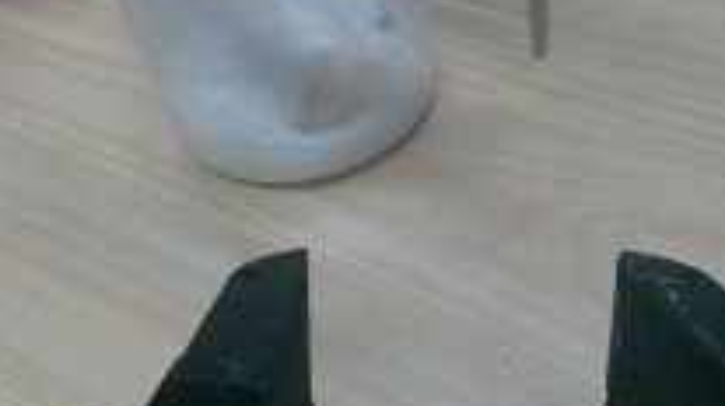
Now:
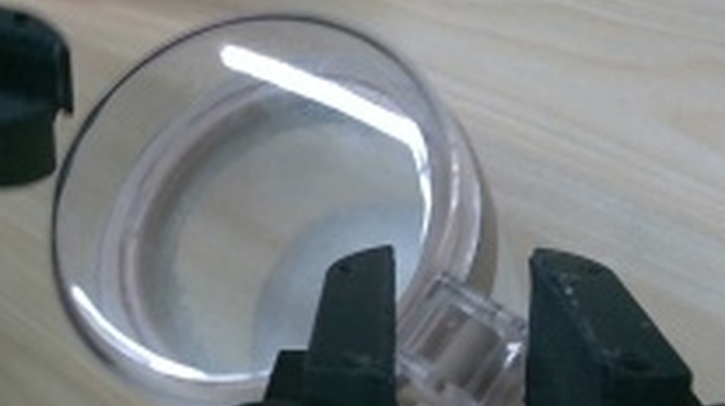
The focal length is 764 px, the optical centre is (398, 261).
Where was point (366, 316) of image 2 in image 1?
on the gripper
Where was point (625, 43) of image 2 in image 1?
hidden
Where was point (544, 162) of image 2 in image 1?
[159, 218]
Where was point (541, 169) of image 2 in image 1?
[152, 225]
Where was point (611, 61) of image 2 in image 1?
hidden
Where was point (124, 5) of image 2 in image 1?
out of view
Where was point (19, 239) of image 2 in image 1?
out of view
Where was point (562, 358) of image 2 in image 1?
on the gripper
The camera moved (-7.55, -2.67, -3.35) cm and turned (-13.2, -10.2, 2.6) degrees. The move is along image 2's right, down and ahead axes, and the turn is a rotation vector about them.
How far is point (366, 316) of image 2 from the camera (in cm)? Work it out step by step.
In image 1: it moves with the camera, so can't triangulate
Estimated depth ≈ 8.4 cm
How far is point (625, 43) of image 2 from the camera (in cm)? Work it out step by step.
In image 1: hidden, so can't triangulate
Estimated depth ≈ 24.9 cm
